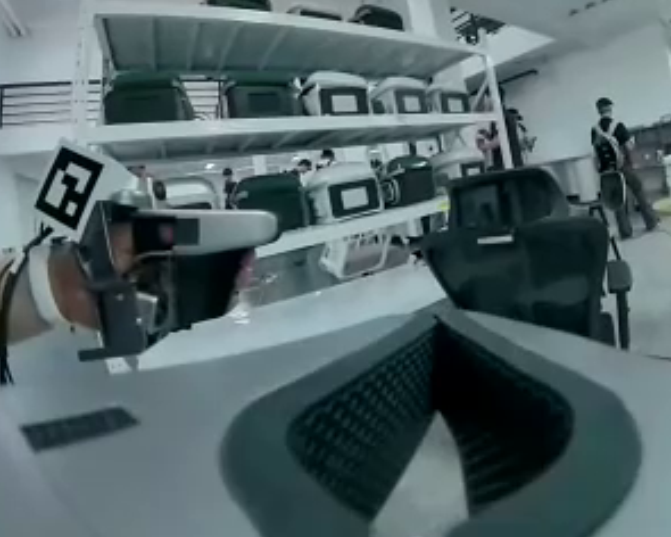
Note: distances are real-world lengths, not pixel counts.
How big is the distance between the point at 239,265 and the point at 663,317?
98.08 inches

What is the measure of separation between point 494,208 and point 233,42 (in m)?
1.318

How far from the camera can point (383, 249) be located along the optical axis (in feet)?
7.775

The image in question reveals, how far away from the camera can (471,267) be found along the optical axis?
90.7cm

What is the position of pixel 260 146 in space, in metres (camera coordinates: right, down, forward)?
(-0.412, -0.605, 1.754)

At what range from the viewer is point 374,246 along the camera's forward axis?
238.2cm

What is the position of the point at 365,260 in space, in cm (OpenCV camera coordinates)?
(19.3, -4.9, 235.0)

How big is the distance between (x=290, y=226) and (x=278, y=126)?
44.6cm

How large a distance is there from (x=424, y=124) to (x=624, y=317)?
1.200 metres

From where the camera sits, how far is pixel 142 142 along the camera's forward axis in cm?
113.0

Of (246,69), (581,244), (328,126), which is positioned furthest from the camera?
(246,69)

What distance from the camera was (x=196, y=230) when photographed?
0.853 feet

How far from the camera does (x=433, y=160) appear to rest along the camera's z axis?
1800 millimetres

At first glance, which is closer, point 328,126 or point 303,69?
point 328,126

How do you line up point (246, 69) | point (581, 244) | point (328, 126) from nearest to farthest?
1. point (581, 244)
2. point (328, 126)
3. point (246, 69)

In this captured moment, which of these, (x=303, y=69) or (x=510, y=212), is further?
(x=303, y=69)

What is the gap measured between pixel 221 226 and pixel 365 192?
4.419 ft

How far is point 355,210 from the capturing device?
1.542 metres

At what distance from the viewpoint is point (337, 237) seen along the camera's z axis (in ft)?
4.565

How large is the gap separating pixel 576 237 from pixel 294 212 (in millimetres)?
1132

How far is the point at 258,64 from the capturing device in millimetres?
1614

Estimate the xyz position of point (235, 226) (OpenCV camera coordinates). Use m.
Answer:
(-0.075, -0.029, 0.264)
